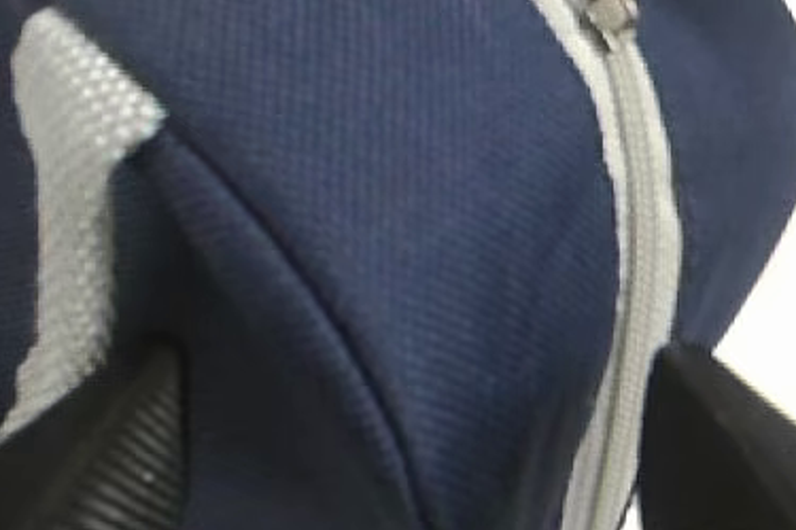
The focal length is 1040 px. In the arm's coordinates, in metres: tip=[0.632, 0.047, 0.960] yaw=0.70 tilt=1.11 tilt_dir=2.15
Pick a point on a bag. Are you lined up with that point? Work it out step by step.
Bag: at (126, 115)
Spot straight below the gripper: (427, 454)
Gap right in the picture ≈ -0.038 m
Gap up in the picture ≈ 0.015 m
Picture right, in the arm's axes = (cos(yaw), sin(yaw)) = (cos(0.70), sin(0.70)) = (0.765, 0.644)
Picture up, in the arm's axes = (-sin(yaw), cos(yaw)) = (-0.644, 0.765)
Move = gap right × picture right + gap up × picture up = -0.038 × (0.765, 0.644) + 0.015 × (-0.644, 0.765) = (-0.039, -0.013) m
New position = tip + move = (0.632, 0.047) + (-0.039, -0.013) = (0.593, 0.034) m
Length of the move = √((-0.039)² + (-0.013)²) = 0.041 m
Lined up (within 0.02 m)? 0.041 ≥ 0.02, so no
